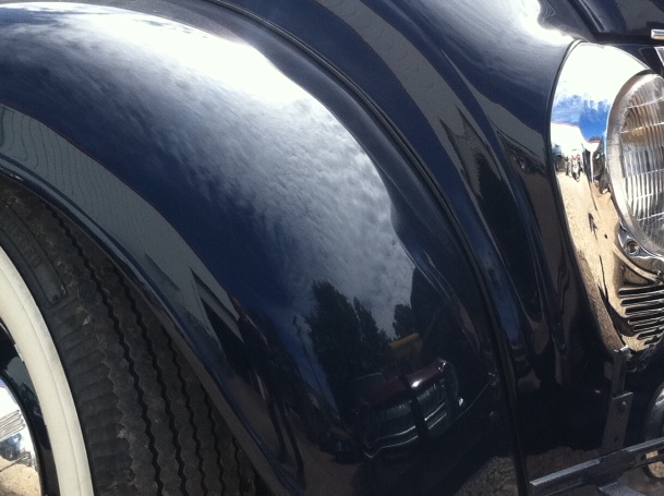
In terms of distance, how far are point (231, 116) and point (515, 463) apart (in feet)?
1.82

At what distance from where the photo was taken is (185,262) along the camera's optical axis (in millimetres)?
1410

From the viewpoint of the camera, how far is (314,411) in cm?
139

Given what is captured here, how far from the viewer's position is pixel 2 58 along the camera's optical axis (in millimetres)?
1600

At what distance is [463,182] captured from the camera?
153 centimetres

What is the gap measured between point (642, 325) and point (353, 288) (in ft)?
1.40

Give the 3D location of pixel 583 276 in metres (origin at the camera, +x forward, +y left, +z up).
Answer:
(1.54, -0.32, -0.04)

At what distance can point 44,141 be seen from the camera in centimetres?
151

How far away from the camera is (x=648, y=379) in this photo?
162 centimetres

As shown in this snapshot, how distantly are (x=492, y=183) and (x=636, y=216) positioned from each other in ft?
0.66

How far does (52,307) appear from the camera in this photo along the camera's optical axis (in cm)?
154

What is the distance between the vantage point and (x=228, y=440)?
5.08 feet

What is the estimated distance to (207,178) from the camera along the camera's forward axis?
4.75ft

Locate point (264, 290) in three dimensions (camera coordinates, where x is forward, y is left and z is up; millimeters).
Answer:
(1405, 77, -49)

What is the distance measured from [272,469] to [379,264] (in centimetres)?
27

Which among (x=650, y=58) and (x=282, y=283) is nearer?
(x=282, y=283)

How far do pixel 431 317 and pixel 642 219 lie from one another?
334 millimetres

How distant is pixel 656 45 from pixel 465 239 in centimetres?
49

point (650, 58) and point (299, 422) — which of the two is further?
point (650, 58)

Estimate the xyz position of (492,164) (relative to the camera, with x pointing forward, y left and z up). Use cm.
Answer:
(154, -20, 11)
